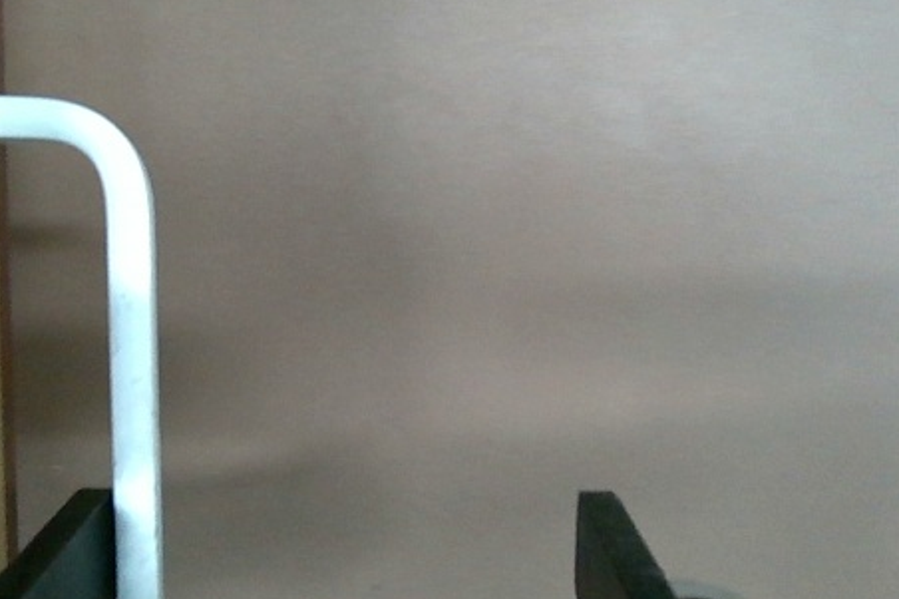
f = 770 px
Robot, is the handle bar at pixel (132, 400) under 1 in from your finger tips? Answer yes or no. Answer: No.
